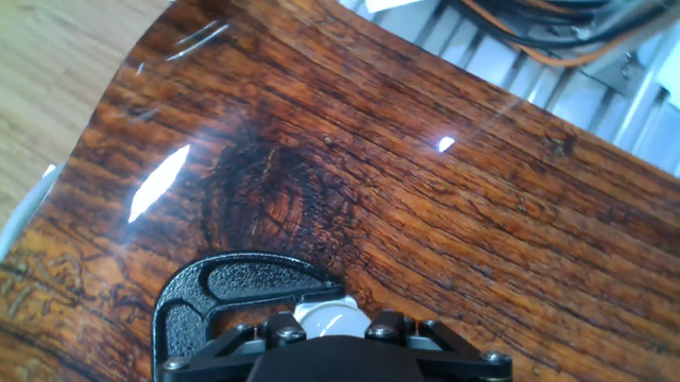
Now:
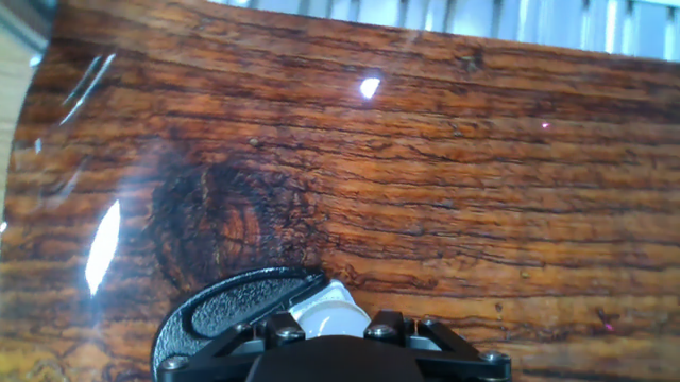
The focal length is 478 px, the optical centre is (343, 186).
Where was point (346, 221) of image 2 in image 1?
[383, 246]
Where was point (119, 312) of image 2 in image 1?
[149, 242]
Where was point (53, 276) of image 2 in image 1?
[108, 186]
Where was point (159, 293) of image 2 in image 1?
[191, 240]
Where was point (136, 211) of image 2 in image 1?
[201, 160]
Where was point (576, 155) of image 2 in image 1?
[632, 276]
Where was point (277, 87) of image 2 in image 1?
[369, 100]
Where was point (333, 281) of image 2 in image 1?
[348, 296]
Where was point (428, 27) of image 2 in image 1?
[531, 98]
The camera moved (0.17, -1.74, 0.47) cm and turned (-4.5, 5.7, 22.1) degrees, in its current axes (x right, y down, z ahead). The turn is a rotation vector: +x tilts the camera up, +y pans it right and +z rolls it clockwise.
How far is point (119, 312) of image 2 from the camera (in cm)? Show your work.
Match in image 1: (149, 242)
Lens distortion: small
With the camera's turn undone = (149, 242) rotated by (4.5, -5.7, -22.1) degrees = (125, 287)
Disparity in y = 287 - 312 = -25 px
Pixels from centre = 287 - 186 = 101 px
Depth = (focal length · move down - pixels from centre · move ahead) / disparity = (478 · (-1.74) - 101 · 0.47) / (-25) = (-831.72 - 47.47) / (-25) = -879.19 / (-25) = 35.2 cm
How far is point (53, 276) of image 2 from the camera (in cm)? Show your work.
Match in image 1: (108, 186)
Lens distortion: small
With the camera's turn undone = (108, 186) rotated by (4.5, -5.7, -22.1) degrees = (59, 251)
Disparity in y = 251 - 276 = -25 px
Pixels from centre = 251 - 186 = 65 px
Depth = (focal length · move down - pixels from centre · move ahead) / disparity = (478 · (-1.74) - 65 · 0.47) / (-25) = (-831.72 - 30.55) / (-25) = -862.27 / (-25) = 34.5 cm
